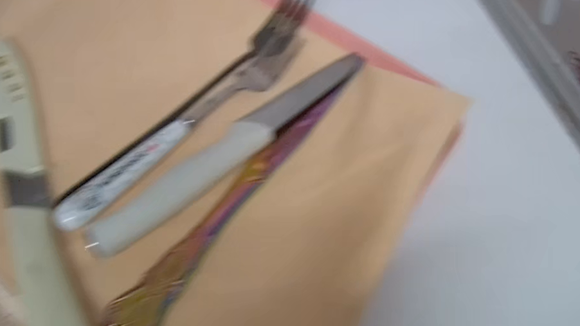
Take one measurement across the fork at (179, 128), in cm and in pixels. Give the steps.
Real size ≈ 21.9 cm
Edge pixels: (70, 230), (311, 7)
Size in the image = sqrt((311 - 70)^2 + (230 - 7)^2) = 328 px
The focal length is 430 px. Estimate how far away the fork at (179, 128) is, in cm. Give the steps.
Depth = focal length * real size / size in the image = 430 * 21.9 / 328 = 28.7 cm
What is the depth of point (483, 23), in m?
0.356
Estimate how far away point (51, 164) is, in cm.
24.6
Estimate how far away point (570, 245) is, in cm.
26.0
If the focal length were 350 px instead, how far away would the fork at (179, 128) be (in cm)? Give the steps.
Depth = focal length * real size / size in the image = 350 * 21.9 / 328 = 23.4 cm
